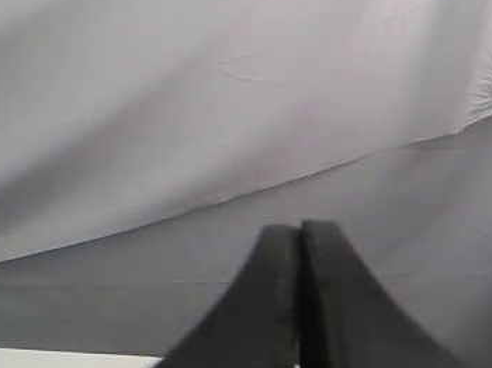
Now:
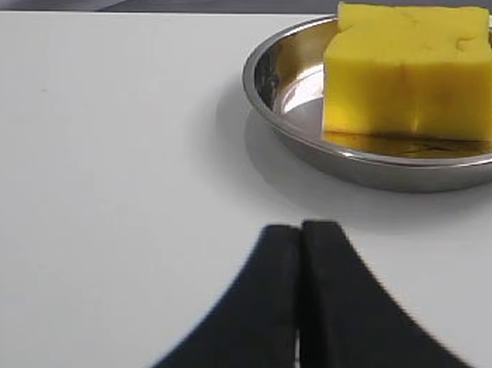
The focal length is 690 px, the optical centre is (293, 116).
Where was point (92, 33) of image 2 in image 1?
out of view
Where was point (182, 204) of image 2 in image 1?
out of view
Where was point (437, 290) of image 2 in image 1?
out of view
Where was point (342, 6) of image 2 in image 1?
out of view
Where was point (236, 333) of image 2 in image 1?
on the gripper
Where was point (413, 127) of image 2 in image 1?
out of view
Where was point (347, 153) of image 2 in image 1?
out of view
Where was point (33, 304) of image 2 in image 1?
out of view
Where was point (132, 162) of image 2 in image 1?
out of view
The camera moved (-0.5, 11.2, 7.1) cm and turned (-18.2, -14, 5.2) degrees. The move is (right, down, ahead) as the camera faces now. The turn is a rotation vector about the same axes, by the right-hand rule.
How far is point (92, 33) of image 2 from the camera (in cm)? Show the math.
Match in image 1: out of view, so can't triangulate
Depth by eye ≈ 63.7 cm
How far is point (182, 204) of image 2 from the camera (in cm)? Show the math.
Match in image 1: out of view, so can't triangulate
Depth by eye ≈ 42.3 cm
